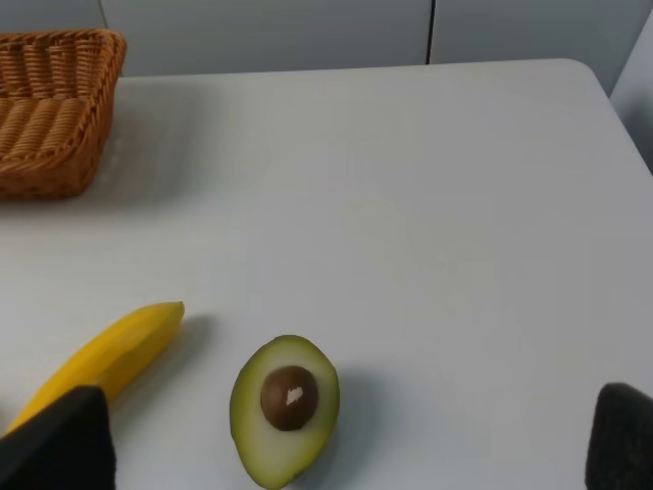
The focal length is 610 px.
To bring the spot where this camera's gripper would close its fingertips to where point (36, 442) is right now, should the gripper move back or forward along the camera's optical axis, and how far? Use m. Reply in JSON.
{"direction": "back", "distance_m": 0.025}

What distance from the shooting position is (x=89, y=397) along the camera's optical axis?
111 millimetres

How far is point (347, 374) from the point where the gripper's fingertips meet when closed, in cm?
30.2

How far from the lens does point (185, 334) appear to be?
1.448 feet

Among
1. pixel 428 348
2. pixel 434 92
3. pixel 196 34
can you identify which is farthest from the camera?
pixel 196 34

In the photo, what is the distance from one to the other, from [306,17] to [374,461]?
51.5cm

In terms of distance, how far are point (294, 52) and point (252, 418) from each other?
508mm

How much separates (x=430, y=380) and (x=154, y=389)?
18.4 cm

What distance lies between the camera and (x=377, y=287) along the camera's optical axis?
0.466 meters

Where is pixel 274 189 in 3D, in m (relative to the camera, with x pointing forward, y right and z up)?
(0.542, -0.044, 0.053)

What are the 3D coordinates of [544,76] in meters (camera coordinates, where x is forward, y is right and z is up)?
(0.648, 0.230, 0.181)

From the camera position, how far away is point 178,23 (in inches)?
28.36

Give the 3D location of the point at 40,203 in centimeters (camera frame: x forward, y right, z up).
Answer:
(53.7, -24.6, 3.9)

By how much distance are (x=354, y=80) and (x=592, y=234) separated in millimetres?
294

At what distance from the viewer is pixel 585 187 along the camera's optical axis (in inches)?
20.99

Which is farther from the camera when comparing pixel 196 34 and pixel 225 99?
pixel 196 34

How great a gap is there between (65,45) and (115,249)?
0.239 metres

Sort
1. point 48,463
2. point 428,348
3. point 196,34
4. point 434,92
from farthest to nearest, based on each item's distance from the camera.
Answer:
point 196,34, point 434,92, point 428,348, point 48,463

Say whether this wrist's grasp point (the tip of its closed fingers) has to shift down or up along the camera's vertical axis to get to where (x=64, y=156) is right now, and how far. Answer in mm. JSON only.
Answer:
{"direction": "up", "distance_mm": 102}

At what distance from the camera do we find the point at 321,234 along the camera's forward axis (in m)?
0.504

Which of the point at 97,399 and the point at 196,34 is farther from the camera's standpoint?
the point at 196,34

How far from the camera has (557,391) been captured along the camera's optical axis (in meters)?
0.404

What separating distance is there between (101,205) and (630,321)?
429 millimetres

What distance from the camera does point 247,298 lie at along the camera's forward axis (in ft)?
1.515

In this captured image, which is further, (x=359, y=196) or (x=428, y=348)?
(x=359, y=196)

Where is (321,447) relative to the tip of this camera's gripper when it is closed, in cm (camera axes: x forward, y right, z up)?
(23.8, -0.6, -8.4)

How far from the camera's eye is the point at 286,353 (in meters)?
0.380
